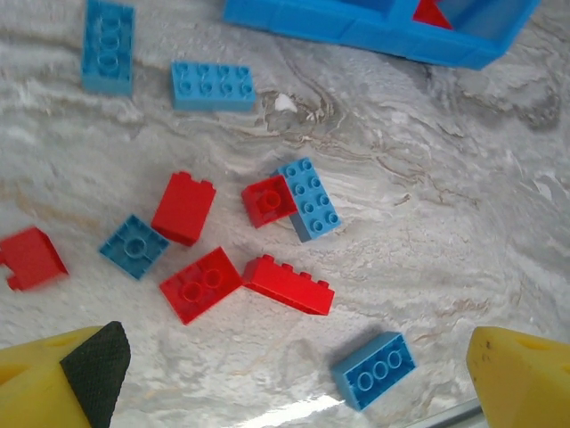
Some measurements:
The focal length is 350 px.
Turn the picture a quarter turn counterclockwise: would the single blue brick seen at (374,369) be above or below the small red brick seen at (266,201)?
above
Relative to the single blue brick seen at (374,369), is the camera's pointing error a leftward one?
yes
